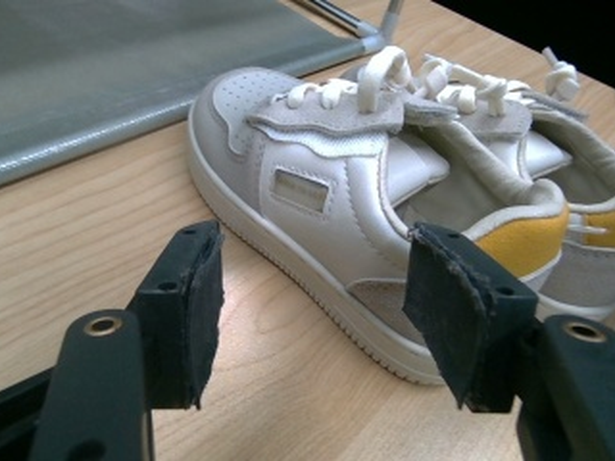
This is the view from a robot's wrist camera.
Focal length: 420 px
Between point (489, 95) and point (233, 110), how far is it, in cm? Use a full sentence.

The real-world distance between point (233, 110) and point (489, 95) is approximately 9.9 centimeters.

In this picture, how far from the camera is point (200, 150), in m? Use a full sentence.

Seen from the camera, point (200, 150) lies at a depth of 0.172 meters.

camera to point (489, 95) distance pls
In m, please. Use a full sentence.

The z-distance from the camera to point (489, 95) is 0.165 meters.

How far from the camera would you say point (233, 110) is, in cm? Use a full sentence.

The camera is separated from point (233, 110) by 16.7 centimeters.

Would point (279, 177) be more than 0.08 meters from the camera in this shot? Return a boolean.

true

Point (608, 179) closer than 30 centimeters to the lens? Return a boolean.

true

